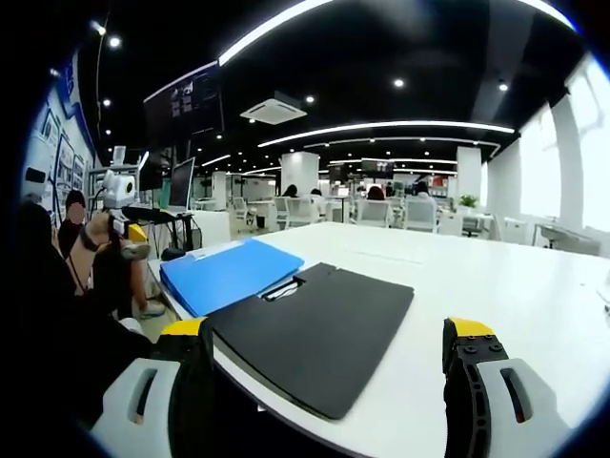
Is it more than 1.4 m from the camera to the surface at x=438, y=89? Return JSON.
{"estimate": true}
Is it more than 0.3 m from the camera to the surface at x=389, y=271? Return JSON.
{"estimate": true}
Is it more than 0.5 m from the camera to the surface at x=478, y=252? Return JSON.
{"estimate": true}
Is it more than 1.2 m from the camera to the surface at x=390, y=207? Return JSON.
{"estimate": true}
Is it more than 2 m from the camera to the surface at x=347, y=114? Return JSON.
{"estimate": true}
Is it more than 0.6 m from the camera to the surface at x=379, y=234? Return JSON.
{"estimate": true}
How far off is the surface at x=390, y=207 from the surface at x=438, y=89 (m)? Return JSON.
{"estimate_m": 2.33}
